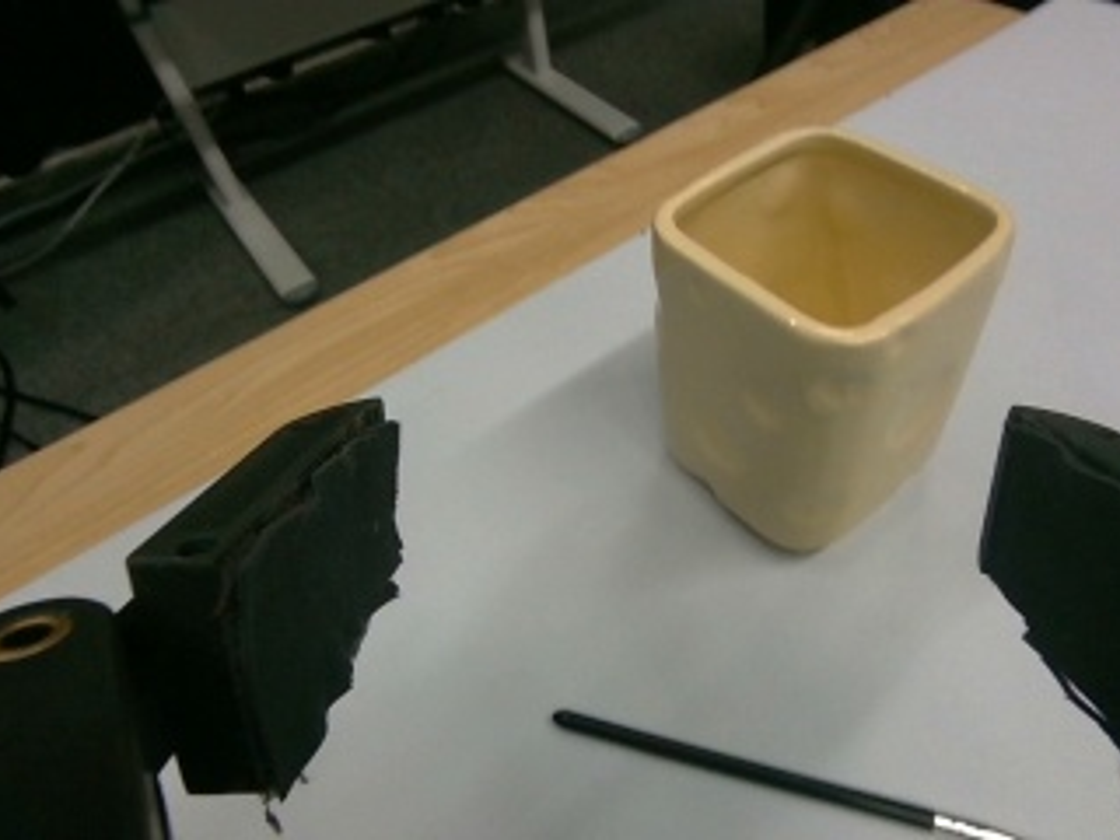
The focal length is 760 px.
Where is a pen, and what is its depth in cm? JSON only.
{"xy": [687, 754], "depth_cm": 23.2}
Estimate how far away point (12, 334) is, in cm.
138.4
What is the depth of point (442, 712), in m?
0.248
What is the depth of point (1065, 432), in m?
0.085
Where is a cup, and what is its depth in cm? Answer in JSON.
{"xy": [827, 250], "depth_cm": 27.4}
